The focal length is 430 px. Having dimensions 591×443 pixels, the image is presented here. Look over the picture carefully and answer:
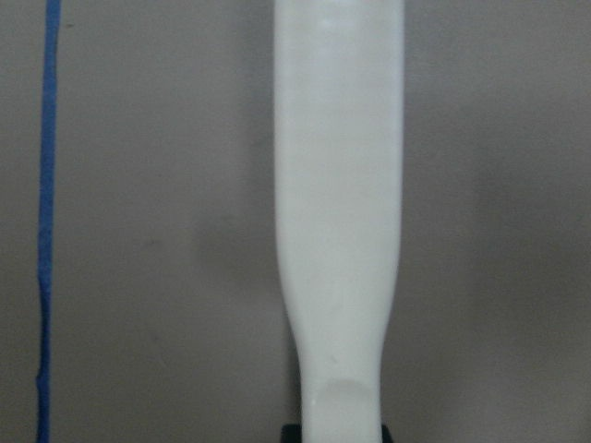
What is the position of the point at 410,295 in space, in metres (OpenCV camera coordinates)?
(0.065, 0.043, 0.243)

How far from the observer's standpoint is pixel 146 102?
10.20 inches

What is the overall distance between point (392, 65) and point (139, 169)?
0.603 feet

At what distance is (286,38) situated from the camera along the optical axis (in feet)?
0.41

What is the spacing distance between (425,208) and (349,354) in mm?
140

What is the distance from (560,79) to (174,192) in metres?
0.23

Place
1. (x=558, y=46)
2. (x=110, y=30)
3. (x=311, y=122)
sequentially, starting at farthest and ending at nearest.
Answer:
1. (x=110, y=30)
2. (x=558, y=46)
3. (x=311, y=122)

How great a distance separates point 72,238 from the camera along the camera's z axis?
0.27 metres

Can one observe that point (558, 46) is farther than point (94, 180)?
No

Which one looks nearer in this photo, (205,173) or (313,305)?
(313,305)

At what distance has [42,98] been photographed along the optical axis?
26.8 centimetres

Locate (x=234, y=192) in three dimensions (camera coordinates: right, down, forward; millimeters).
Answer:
(-37, -16, 253)

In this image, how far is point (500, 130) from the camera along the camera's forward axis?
23.7 centimetres

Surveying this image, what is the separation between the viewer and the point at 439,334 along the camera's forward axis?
241mm

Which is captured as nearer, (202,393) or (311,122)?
(311,122)

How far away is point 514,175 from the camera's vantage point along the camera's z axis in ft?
0.78

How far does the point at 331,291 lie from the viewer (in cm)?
12.3

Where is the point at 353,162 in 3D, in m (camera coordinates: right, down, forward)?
(0.016, -0.016, 0.123)

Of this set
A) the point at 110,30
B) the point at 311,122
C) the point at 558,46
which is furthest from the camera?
the point at 110,30

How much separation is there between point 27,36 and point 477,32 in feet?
0.90

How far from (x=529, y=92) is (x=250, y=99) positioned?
6.16 inches

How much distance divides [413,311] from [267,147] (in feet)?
0.41

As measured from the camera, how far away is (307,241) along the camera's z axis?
0.406ft
